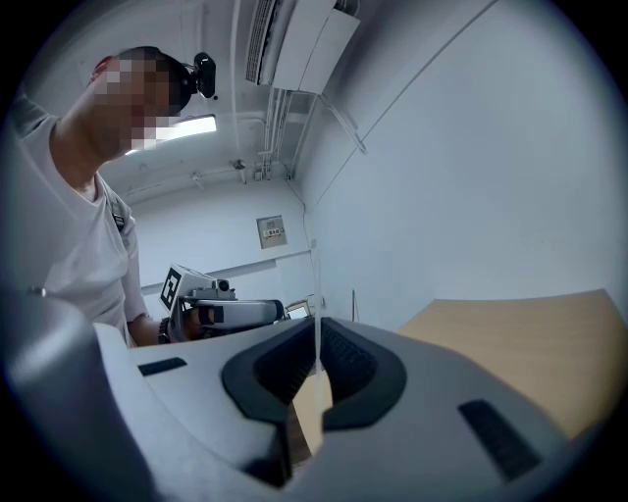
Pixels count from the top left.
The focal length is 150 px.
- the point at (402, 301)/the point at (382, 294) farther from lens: the point at (382, 294)
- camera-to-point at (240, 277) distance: 2.21m
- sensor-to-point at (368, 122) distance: 0.94m
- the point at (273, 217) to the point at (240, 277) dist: 1.14m
